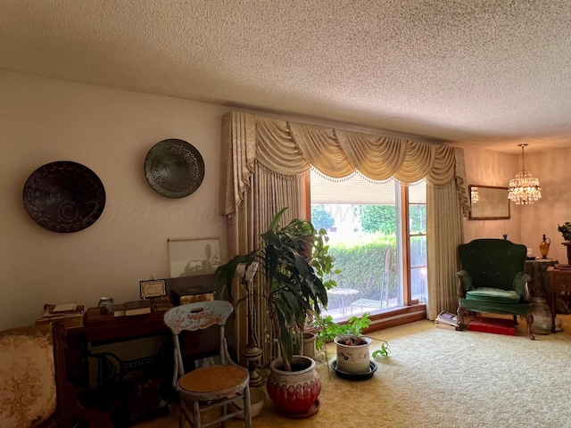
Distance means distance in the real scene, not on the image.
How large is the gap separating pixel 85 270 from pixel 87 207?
479 millimetres

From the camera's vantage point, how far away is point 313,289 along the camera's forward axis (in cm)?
246

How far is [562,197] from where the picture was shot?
5398mm

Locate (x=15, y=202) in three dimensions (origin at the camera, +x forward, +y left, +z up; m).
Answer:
(2.43, 1.88, 0.08)

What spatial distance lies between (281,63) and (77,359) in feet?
7.69

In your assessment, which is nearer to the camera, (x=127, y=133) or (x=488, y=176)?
(x=127, y=133)

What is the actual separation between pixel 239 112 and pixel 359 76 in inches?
44.3

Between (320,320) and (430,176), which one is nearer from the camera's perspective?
(320,320)

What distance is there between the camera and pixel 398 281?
4648 mm

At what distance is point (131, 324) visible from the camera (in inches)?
91.4

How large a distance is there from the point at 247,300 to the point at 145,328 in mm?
818

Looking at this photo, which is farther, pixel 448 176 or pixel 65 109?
pixel 448 176

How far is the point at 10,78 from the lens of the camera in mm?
2414

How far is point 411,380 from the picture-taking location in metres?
2.90

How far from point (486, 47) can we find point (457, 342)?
9.86 ft

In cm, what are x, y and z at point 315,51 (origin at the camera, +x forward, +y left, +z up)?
(217, -19, 101)

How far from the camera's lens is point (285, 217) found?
3455 mm

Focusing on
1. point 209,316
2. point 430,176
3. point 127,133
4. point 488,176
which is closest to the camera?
point 209,316

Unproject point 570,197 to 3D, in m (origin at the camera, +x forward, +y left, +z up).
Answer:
(5.31, -4.35, 0.25)

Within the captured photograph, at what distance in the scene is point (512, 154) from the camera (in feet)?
19.2

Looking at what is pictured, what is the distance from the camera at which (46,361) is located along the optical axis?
172cm

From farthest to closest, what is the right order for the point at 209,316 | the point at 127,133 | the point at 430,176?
1. the point at 430,176
2. the point at 127,133
3. the point at 209,316

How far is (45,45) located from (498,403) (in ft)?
12.6
